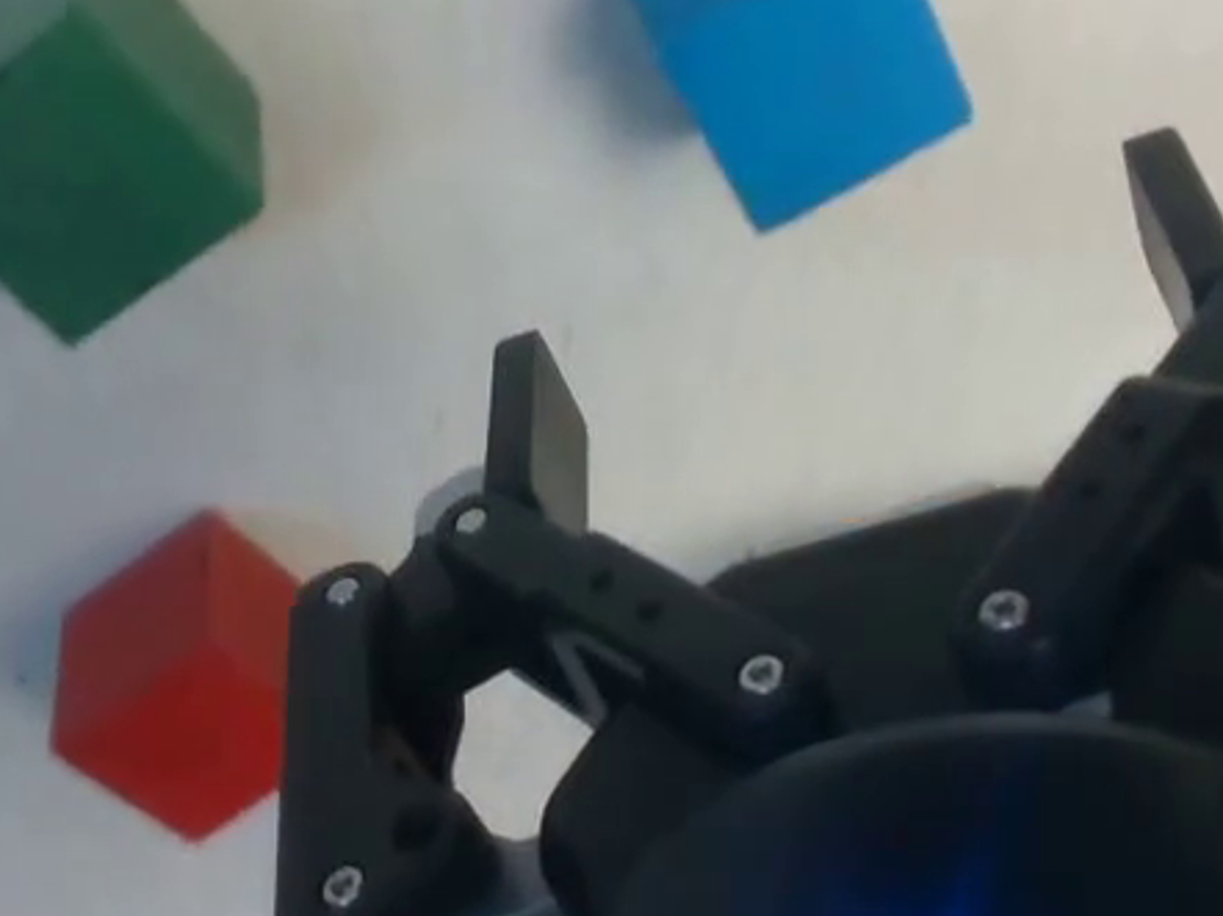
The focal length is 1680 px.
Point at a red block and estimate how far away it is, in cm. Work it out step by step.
Location: (175, 673)
Edge pixels: (158, 820), (187, 522)
Apparent size = √((187 - 158)² + (820 - 522)²) = 299 px
Actual size ≈ 7.3 cm
Depth = focal length · actual size / apparent size = 1680 · 7.3 / 299 = 41.0 cm
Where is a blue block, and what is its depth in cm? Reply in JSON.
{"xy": [795, 17], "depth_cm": 31.4}
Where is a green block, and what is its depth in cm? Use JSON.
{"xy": [76, 117], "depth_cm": 30.0}
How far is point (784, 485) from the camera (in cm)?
44.7
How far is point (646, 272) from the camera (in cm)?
39.9
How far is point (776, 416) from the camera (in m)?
0.432
